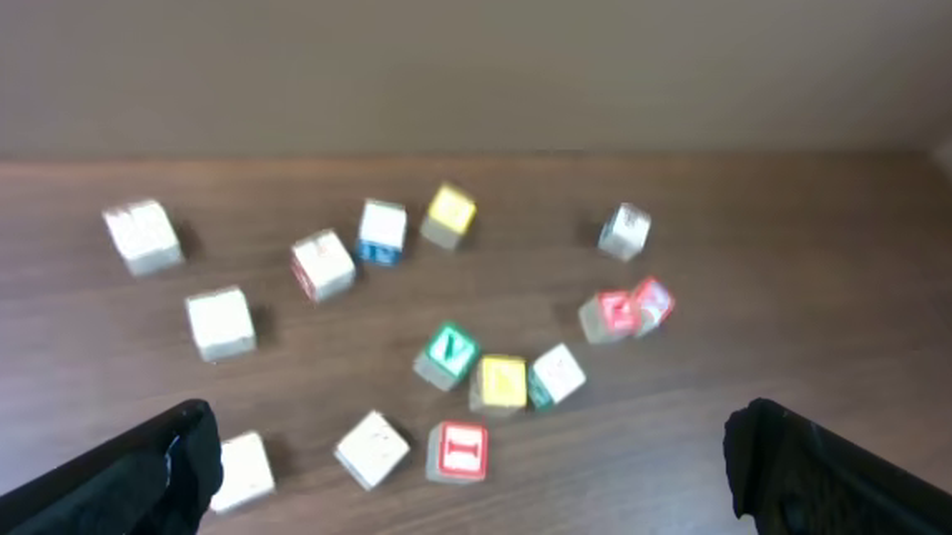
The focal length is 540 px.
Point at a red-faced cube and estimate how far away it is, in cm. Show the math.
Location: (457, 451)
Opposite edges: (457, 422), (457, 482)
Apparent size = 482 - 422 = 60 px
Physical size ~ 3.4 cm
Depth = focal length * physical size / apparent size = 540 * 3.4 / 60 = 30.6 cm
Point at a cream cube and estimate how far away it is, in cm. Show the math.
Location: (218, 309)
Opposite edges: (214, 292), (228, 355)
Apparent size = sqrt((228 - 214)**2 + (355 - 292)**2) = 65 px
Physical size ~ 4.0 cm
Depth = focal length * physical size / apparent size = 540 * 4.0 / 65 = 33.2 cm
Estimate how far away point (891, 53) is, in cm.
52.5
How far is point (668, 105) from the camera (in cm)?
50.7
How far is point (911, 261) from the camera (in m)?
0.626
